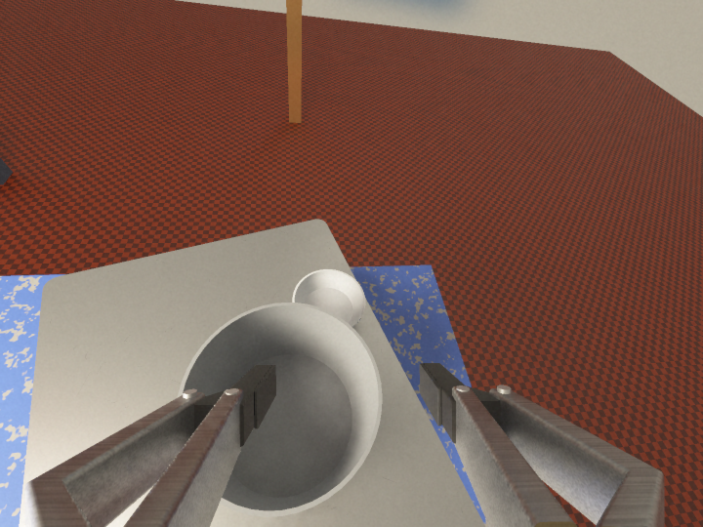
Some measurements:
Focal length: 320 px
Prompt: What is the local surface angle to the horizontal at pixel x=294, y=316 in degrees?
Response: About 87 degrees

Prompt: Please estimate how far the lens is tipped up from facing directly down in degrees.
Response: About 37 degrees

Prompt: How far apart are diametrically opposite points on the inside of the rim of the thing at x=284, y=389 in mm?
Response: About 152 mm

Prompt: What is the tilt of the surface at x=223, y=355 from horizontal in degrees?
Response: About 87 degrees

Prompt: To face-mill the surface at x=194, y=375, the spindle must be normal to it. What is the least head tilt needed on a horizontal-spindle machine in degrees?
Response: About 2 degrees

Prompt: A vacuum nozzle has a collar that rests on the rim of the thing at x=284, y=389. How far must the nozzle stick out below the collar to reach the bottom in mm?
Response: About 107 mm

